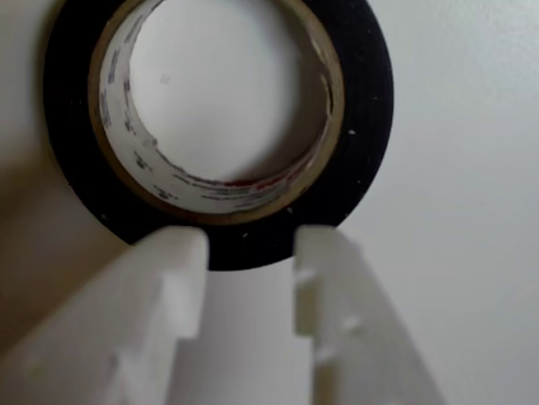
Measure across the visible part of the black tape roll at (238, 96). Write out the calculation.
Physical size ≈ 12.7 cm
Edge pixels: (51, 37), (386, 143)
Size in pixels = √((386 - 51)² + (143 - 37)²) = 351 px
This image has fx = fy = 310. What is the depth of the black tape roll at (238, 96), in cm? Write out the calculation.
Depth = focal length · physical size / size in pixels = 310 · 12.7 / 351 = 11.2 cm
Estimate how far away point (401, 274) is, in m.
0.134
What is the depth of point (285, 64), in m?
0.119
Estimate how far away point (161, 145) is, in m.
0.127
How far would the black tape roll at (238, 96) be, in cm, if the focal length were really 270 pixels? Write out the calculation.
Depth = focal length · physical size / size in pixels = 270 · 12.7 / 351 = 9.8 cm
